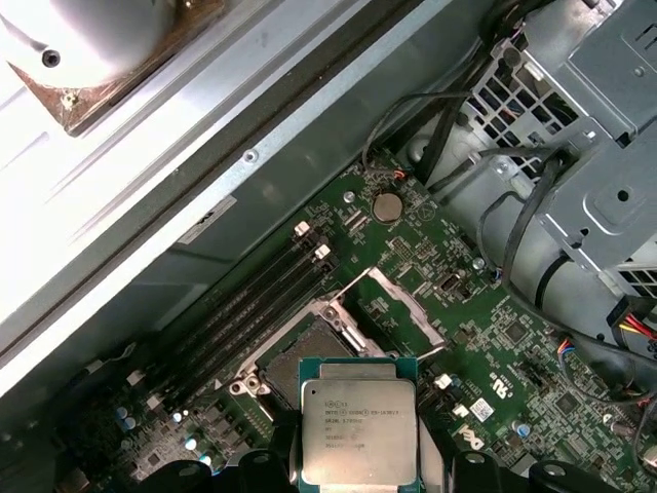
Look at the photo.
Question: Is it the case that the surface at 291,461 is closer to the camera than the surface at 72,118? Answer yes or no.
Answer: Yes

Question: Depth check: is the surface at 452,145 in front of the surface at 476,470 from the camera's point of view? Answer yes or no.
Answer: No

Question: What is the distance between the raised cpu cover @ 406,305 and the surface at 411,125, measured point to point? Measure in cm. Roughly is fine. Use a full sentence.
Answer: The actual distance between the raised cpu cover @ 406,305 and the surface at 411,125 is close to 13 cm.

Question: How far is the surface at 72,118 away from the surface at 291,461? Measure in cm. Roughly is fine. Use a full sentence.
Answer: The estimated distance from the surface at 291,461 to the surface at 72,118 is 31 cm.

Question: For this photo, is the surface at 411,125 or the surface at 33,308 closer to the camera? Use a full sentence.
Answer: Comparing how far the surface at 411,125 and the surface at 33,308 are from the camera, the nearer is the surface at 33,308.

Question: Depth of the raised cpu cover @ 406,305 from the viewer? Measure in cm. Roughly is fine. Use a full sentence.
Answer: Measured from the camera, the raised cpu cover @ 406,305 is 28 cm away.

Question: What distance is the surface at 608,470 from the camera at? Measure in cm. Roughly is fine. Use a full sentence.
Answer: Relative to the camera, the surface at 608,470 sits at a depth of 27 cm.

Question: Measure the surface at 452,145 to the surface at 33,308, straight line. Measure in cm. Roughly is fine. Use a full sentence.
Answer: In the real scene, the surface at 452,145 and the surface at 33,308 are separated by 28 cm, point to point.

